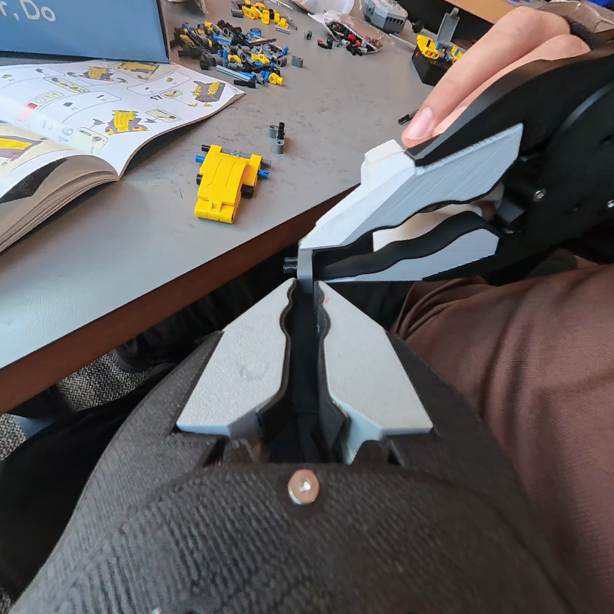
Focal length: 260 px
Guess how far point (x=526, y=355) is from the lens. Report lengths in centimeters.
13.7 centimeters
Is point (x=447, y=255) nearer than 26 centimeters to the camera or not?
Yes
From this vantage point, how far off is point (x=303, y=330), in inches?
9.7 inches
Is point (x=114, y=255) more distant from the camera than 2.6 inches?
Yes
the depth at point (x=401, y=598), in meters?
0.038 meters
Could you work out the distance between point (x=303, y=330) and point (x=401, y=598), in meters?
0.210 meters
